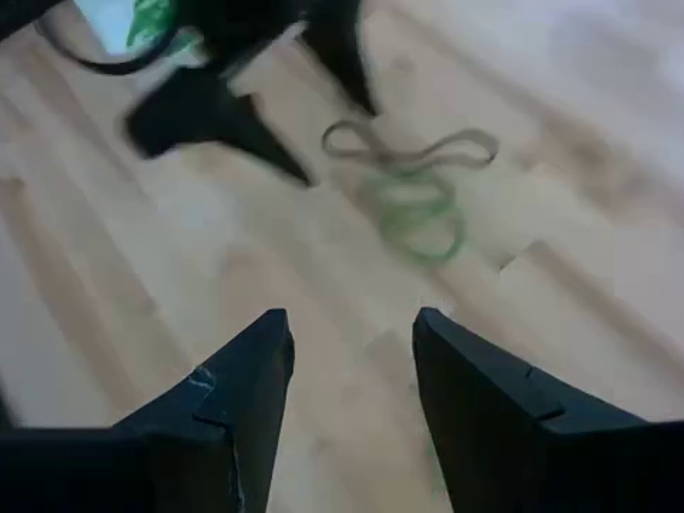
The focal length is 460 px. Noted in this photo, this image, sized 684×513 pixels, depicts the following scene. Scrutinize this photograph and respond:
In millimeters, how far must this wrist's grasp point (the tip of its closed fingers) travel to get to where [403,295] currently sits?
246

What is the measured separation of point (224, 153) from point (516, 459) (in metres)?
0.397

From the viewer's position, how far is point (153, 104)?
216mm

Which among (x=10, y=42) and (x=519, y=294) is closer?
(x=519, y=294)

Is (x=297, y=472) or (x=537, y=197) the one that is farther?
(x=537, y=197)

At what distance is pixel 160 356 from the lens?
355mm

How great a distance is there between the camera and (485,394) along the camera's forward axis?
0.241 ft

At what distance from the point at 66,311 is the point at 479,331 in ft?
1.096

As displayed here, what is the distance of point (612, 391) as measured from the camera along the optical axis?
31.4 cm

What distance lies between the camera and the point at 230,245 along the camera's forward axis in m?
0.384

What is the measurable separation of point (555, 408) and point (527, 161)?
35.3cm

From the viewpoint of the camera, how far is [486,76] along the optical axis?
0.417m

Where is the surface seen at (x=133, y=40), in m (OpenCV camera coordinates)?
(-0.221, -0.228, 0.474)

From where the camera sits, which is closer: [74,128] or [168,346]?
[168,346]

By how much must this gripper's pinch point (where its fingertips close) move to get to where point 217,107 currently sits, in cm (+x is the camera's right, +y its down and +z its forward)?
(-6.6, -9.2, 11.8)

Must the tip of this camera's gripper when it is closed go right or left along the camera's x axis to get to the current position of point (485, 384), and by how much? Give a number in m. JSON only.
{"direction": "right", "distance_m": 0.018}

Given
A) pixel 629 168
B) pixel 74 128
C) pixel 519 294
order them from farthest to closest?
pixel 74 128
pixel 629 168
pixel 519 294

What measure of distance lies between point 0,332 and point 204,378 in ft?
1.356

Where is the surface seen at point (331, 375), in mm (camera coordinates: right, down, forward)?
(-8, 86, 337)

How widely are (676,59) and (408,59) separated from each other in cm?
22.1

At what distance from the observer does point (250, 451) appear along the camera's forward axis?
6.5cm

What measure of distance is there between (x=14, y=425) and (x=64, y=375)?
0.052m

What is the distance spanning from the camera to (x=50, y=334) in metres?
0.373

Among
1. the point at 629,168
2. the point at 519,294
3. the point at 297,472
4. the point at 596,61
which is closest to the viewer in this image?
the point at 297,472

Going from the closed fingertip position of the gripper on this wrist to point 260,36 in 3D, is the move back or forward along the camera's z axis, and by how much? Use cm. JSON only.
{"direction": "forward", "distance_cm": 14.3}

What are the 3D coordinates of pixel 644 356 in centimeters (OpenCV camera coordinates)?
(20.1, 6.7, 31.9)

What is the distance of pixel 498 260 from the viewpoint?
0.354 meters
